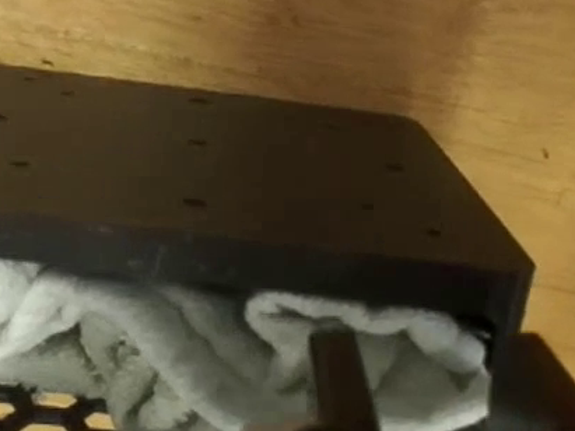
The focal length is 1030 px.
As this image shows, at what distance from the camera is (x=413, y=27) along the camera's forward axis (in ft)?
1.045

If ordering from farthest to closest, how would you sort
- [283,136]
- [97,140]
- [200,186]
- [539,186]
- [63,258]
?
[539,186], [283,136], [97,140], [200,186], [63,258]

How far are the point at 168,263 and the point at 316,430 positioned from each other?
0.228 ft

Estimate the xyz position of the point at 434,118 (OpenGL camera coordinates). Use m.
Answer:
(0.046, 0.031, -0.328)

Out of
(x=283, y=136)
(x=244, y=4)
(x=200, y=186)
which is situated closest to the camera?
(x=200, y=186)

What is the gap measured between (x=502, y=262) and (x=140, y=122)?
0.363 ft

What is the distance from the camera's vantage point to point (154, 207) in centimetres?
20.1

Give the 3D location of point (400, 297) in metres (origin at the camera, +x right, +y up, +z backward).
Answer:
(0.021, -0.016, -0.195)

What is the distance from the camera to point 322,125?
29.6cm

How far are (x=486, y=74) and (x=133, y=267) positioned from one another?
17.0 cm

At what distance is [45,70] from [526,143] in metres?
0.153

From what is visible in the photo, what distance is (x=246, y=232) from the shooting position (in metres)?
0.194

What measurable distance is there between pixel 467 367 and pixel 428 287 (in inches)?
0.72

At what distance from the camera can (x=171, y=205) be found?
20.4cm

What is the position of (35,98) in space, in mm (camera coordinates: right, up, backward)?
(-68, 31, -274)

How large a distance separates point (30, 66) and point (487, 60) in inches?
5.55

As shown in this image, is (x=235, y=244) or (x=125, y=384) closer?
(x=235, y=244)

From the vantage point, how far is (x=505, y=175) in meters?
0.335

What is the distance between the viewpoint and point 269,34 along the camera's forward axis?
0.316 m

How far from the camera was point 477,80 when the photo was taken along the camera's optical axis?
32.5cm

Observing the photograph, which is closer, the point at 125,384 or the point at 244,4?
the point at 125,384

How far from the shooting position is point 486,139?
0.331 meters

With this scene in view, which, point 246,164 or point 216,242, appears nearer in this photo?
point 216,242
